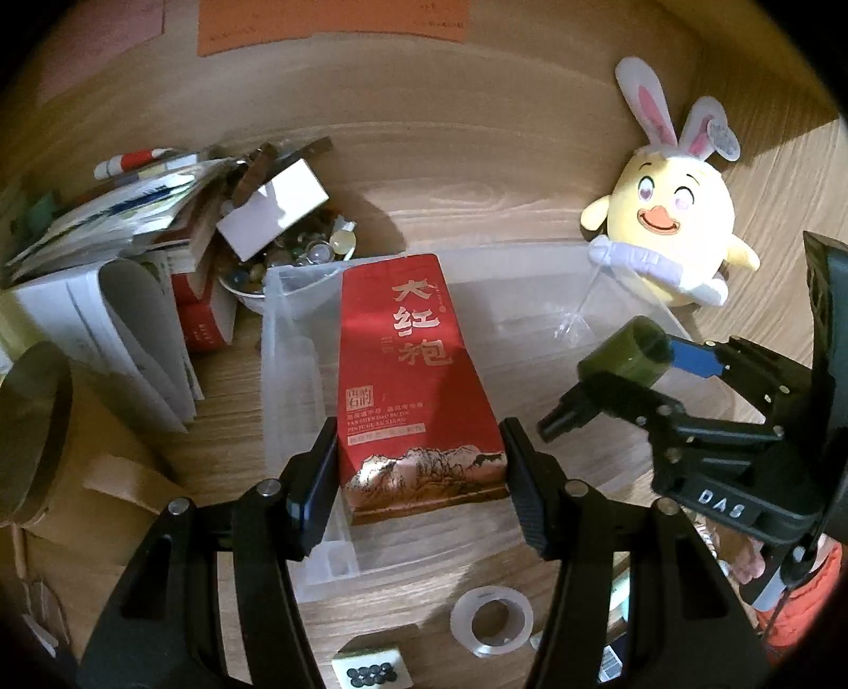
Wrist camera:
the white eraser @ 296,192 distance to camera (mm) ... 180
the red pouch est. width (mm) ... 52
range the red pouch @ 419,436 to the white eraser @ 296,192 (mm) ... 168
